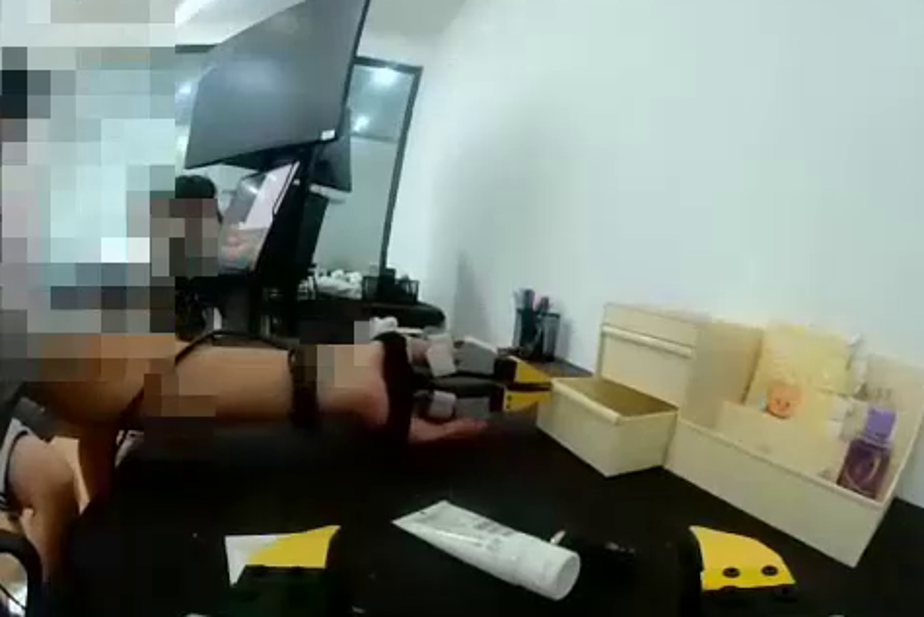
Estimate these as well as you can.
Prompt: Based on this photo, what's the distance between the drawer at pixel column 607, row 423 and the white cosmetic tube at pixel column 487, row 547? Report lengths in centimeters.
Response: 17.4 centimeters or so.

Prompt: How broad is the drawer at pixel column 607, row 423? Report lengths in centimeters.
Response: Around 13.6 centimeters across.

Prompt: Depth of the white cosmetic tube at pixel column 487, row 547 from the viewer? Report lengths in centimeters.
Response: Depth: 19.9 centimeters.

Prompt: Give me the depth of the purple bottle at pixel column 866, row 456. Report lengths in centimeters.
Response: Maybe 22.6 centimeters.

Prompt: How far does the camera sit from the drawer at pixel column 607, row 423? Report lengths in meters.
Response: Estimated at 0.342 meters.

